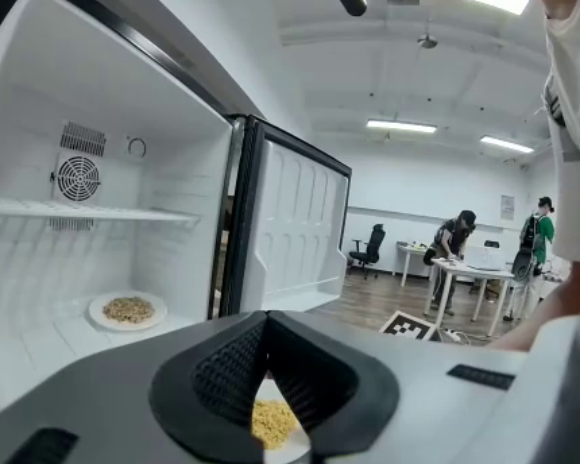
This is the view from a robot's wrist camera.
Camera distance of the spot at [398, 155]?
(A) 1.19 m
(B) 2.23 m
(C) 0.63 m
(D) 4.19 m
D
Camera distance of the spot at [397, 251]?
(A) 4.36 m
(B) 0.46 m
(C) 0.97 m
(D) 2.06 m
A
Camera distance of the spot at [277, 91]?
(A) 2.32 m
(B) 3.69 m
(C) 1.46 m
A
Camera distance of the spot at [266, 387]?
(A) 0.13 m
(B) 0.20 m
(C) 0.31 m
C
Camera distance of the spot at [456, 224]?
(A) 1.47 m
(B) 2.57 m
B
